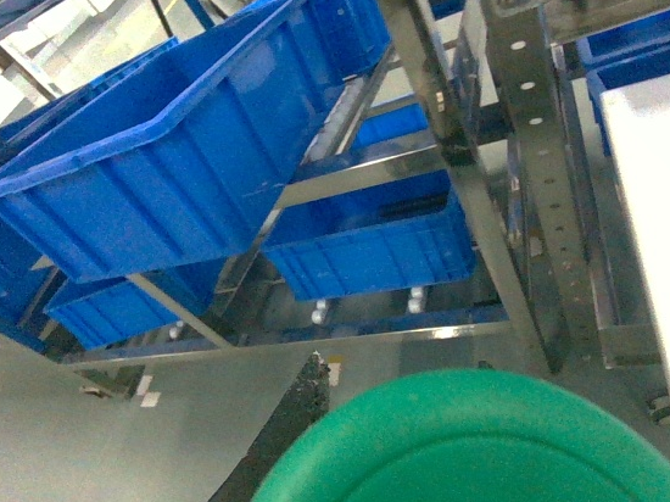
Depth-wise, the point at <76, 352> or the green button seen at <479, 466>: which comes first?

The green button seen at <479, 466>

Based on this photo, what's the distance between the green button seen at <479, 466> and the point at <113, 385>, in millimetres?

About 1816 millimetres

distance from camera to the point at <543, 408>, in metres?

About 0.065 metres

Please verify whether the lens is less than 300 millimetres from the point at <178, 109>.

No

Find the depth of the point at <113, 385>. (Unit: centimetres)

About 165.5 centimetres

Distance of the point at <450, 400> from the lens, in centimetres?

About 6.7 centimetres

